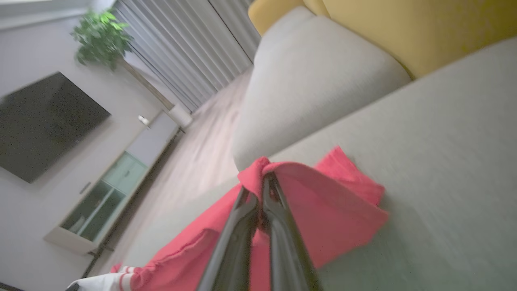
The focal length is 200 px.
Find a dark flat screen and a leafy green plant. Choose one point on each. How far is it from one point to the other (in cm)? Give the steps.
Dark flat screen: pixel (40, 125), depth ≈ 189.9 cm
Leafy green plant: pixel (101, 36), depth ≈ 256.7 cm
Gap in the image plane ≈ 132.0 cm
Depth gap = 256.7 - 189.9 = 66.8 cm
Total distance = √(gap in the image plane² + depth gap²) = √(132.0² + 66.8²) = 147.9 cm
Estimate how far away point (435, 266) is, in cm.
16.3
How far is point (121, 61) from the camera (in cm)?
295.8
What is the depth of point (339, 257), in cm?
21.4
